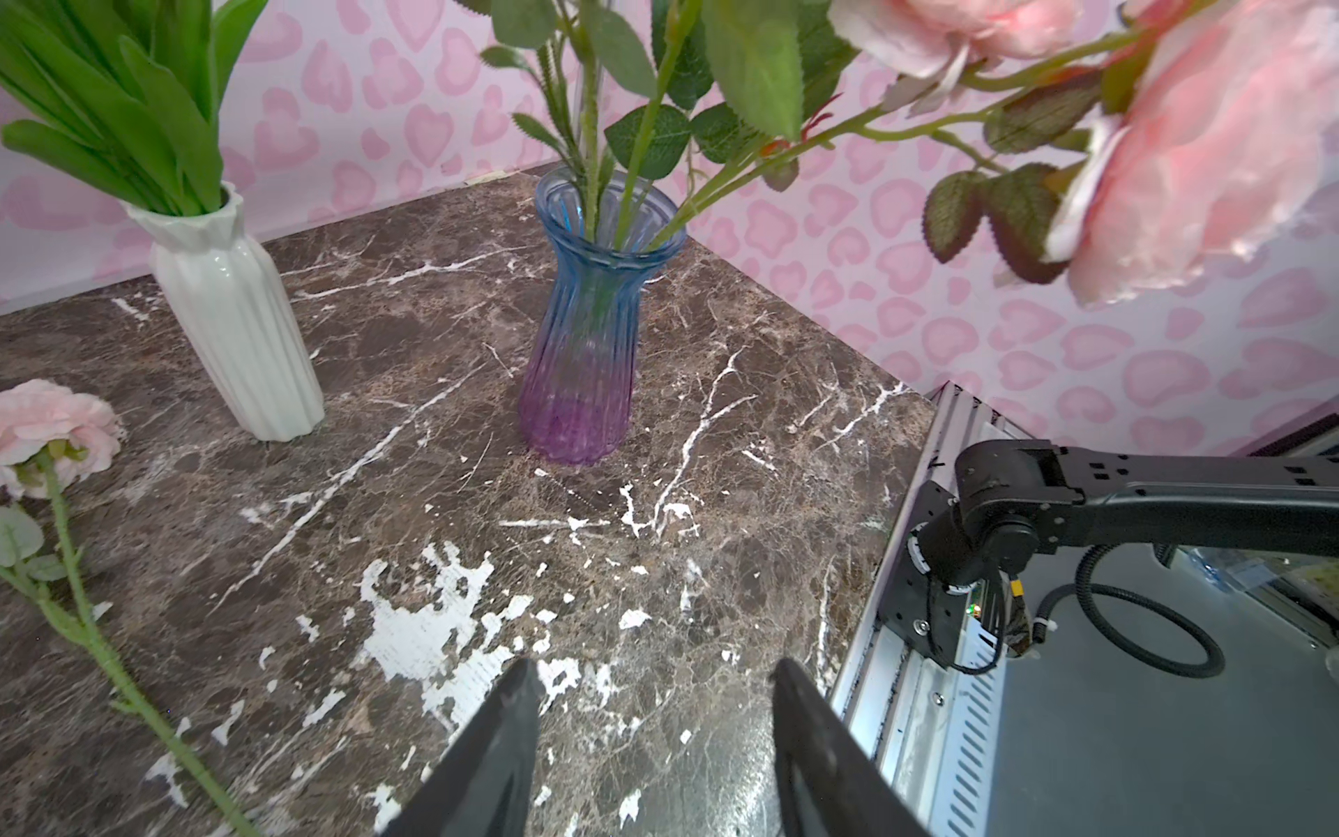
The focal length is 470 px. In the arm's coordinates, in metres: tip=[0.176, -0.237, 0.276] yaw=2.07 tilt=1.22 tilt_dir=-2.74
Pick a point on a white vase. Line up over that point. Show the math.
White vase: at (216, 274)
Going straight down, the gripper lands at: (541, 808)
Error right in the picture ~ -0.238 m
Error up in the picture ~ 0.221 m
Picture right, in the arm's axes = (cos(yaw), sin(yaw)) = (cos(2.07), sin(2.07)) = (-0.479, 0.878)
Picture up, in the arm's axes = (-sin(yaw), cos(yaw)) = (-0.878, -0.479)
Move = error right * picture right + error up * picture up = -0.238 * (-0.479, 0.878) + 0.221 * (-0.878, -0.479) = (-0.080, -0.315) m
New position = tip + move = (0.176, -0.237) + (-0.080, -0.315) = (0.096, -0.552) m
Distance to move = sqrt((-0.080)**2 + (-0.315)**2) = 0.325 m
Lined up before moving (within 0.02 m)? 0.325 >= 0.02, so no
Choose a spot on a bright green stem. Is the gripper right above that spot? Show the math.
Bright green stem: at (100, 649)
Going straight down, the gripper lands at: (541, 808)
Error right in the picture ~ -0.265 m
Error up in the picture ~ 0.064 m
Picture right, in the arm's axes = (cos(yaw), sin(yaw)) = (cos(2.07), sin(2.07)) = (-0.479, 0.878)
Picture up, in the arm's axes = (-sin(yaw), cos(yaw)) = (-0.878, -0.479)
Move = error right * picture right + error up * picture up = -0.265 * (-0.479, 0.878) + 0.064 * (-0.878, -0.479) = (0.071, -0.263) m
New position = tip + move = (0.176, -0.237) + (0.071, -0.263) = (0.247, -0.500) m
Distance to move = sqrt(0.071**2 + (-0.263)**2) = 0.272 m
Lined up (within 0.02 m)? 0.272 >= 0.02, so no
